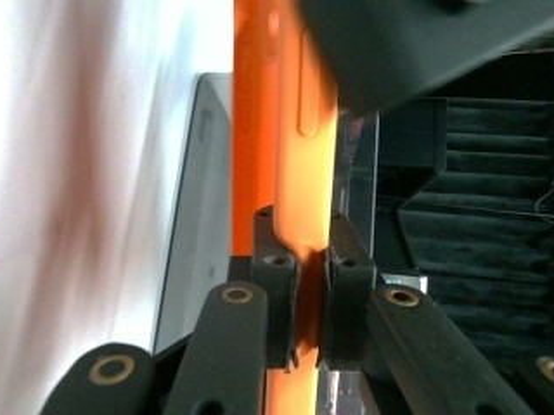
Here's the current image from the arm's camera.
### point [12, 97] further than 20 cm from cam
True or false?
false

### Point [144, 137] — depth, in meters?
roughly 0.151 m

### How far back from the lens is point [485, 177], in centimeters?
roughly 209.8 cm

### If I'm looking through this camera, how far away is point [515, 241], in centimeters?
roughly 203.3 cm

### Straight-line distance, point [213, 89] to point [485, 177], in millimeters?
roughly 2205 mm

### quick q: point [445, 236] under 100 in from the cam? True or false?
true

